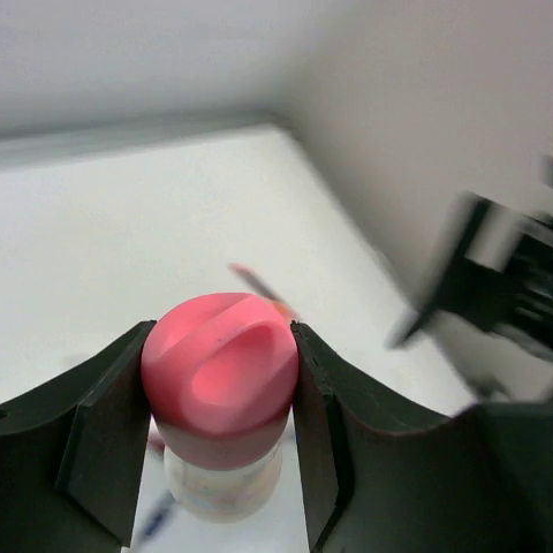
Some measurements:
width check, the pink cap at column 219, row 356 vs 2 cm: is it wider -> yes
